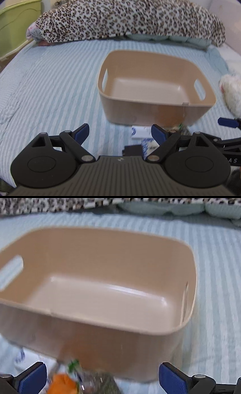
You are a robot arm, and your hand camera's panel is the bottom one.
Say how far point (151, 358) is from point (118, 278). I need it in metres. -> 0.208 m
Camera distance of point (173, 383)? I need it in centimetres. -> 10.9 cm
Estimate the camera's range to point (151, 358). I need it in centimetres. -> 21.1 cm
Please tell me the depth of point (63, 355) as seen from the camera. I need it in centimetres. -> 25.4 cm
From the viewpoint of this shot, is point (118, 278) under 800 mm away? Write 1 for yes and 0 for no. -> 1
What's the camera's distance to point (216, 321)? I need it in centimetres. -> 32.6 cm
